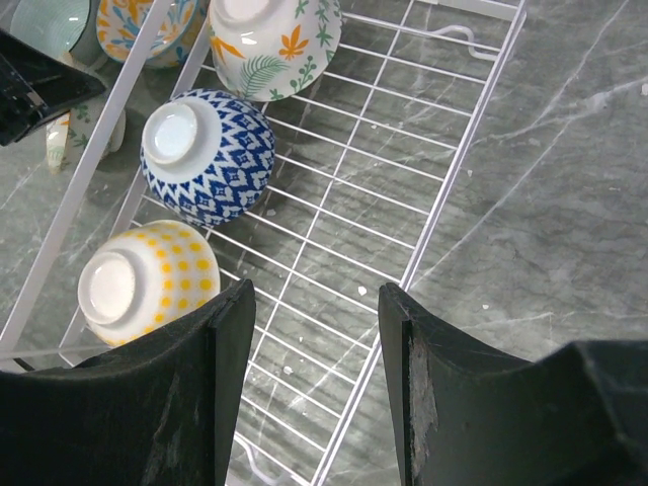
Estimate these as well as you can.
The yellow sun-patterned bowl at column 154, row 272 appears at a camera distance of 287 mm.
The width of the blue-and-white bowl at column 208, row 142 is 99 mm.
Measured from the camera, the blue-and-white bowl at column 208, row 142 is 289 mm away.
